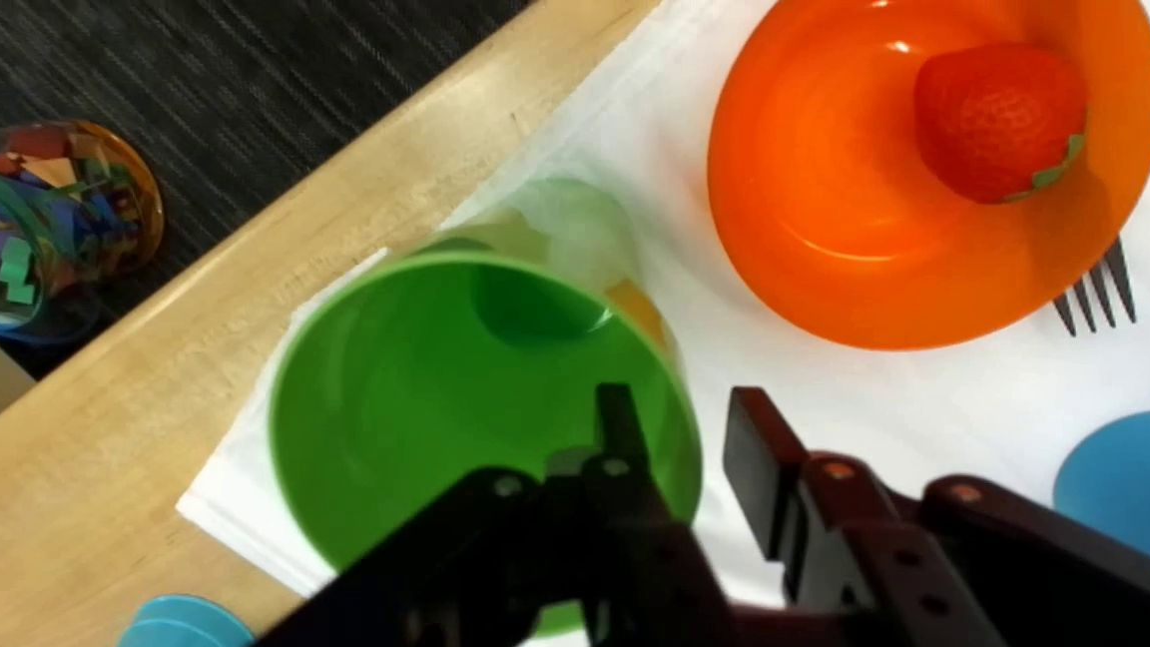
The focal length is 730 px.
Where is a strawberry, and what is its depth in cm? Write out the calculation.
Location: (998, 126)
Endpoints: (996, 42), (1009, 201)
Size in pixels = √((1009 − 996)² + (201 − 42)²) = 160 px
Real size ≈ 4.5 cm
Distance from the camera = focal length × real size / size in pixels = 730 × 4.5 / 160 = 20.5 cm
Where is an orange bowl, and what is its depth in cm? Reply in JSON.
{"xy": [812, 231], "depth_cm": 25.0}
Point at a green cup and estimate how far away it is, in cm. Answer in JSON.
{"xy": [392, 399], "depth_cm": 20.3}
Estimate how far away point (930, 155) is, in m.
0.226
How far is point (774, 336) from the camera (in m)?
0.279
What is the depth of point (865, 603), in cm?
9.2
